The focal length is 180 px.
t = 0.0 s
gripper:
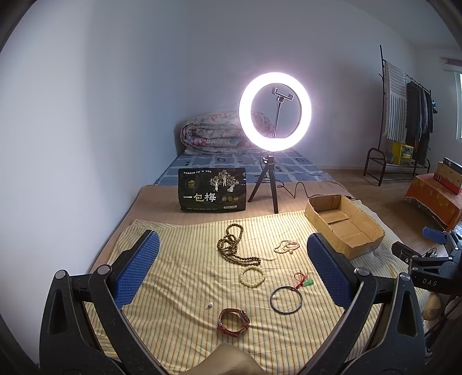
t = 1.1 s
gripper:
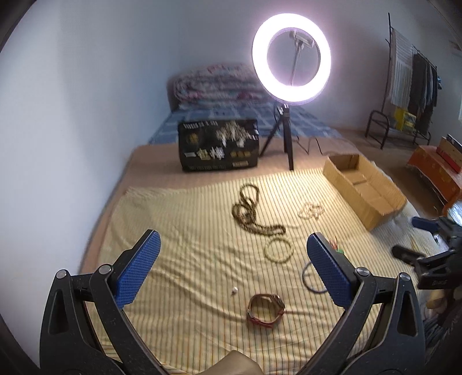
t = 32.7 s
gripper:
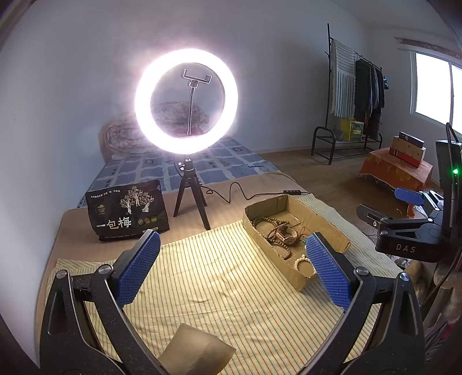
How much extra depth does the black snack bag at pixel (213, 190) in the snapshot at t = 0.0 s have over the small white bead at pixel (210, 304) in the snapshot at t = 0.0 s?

31.0 centimeters, approximately.

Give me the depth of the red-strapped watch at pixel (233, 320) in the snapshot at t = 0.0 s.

Roughly 26.6 centimeters.

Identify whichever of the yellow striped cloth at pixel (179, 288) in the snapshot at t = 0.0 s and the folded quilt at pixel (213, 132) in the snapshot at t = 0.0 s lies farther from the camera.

That would be the folded quilt.

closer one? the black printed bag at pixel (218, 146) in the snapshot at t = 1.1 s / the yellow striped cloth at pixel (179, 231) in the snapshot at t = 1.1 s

That would be the yellow striped cloth.

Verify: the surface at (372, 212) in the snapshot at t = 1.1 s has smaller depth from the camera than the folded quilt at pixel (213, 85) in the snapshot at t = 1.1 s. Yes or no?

Yes.

